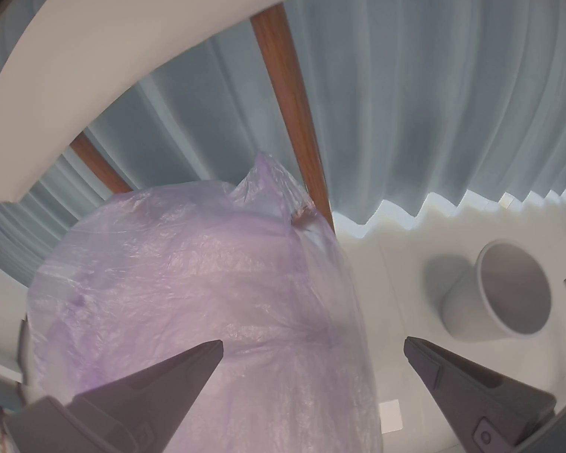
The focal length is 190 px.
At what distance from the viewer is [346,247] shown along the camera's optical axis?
2.142 ft

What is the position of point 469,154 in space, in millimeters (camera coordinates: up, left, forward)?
(240, -548, 401)

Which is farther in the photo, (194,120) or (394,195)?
(394,195)

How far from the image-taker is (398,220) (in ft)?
2.065

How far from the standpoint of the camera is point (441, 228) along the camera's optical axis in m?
0.586

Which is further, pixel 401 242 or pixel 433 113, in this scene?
pixel 401 242

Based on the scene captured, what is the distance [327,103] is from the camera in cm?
37.4

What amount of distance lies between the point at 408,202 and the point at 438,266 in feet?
0.793

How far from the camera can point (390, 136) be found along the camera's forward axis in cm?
42.6

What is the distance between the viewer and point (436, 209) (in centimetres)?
62.0

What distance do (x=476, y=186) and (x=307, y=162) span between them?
2.618 ft

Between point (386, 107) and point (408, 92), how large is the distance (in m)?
0.078

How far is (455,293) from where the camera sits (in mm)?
342

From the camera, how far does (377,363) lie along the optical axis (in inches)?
15.34

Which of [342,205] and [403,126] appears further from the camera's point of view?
[342,205]

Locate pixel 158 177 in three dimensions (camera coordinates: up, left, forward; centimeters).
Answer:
(13.1, 32.6, 46.1)

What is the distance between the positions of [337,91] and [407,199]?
1.283 feet

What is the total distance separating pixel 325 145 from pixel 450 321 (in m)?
0.575

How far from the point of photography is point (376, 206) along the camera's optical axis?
60.5cm

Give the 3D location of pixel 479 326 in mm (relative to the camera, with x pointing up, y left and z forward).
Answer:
(-197, -398, 233)

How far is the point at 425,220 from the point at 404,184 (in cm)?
24.6
